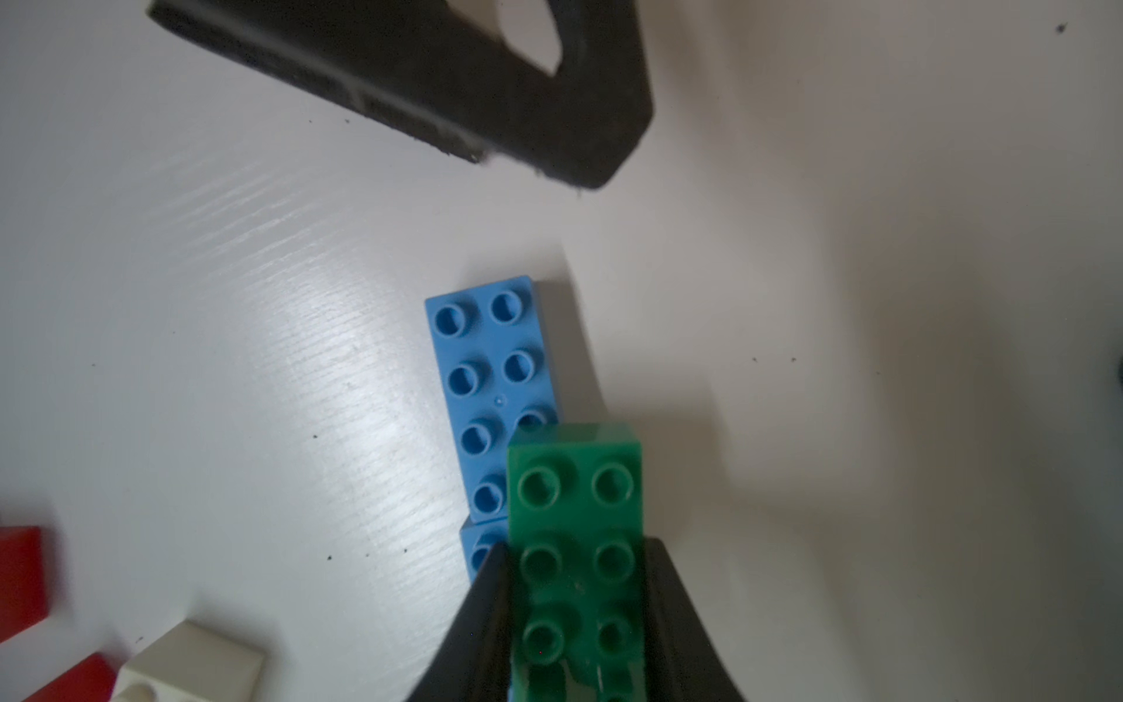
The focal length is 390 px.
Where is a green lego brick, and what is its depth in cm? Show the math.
Position in the image: (575, 466)
Edges: (513, 564), (642, 562)
Size in pixels = √((642 - 513)² + (564 - 562)²) = 129 px
Physical size ≈ 2.7 cm
Depth = focal length · physical size / size in pixels = 390 · 2.7 / 129 = 8.2 cm
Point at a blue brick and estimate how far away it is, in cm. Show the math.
Position in the image: (485, 327)
Edges: (448, 411), (552, 388)
Size in pixels = √((552 - 448)² + (411 - 388)²) = 107 px
Physical size ≈ 3.0 cm
Depth = focal length · physical size / size in pixels = 390 · 3.0 / 107 = 10.9 cm
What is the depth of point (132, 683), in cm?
12.1
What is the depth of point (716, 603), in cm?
13.6
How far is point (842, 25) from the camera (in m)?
0.126
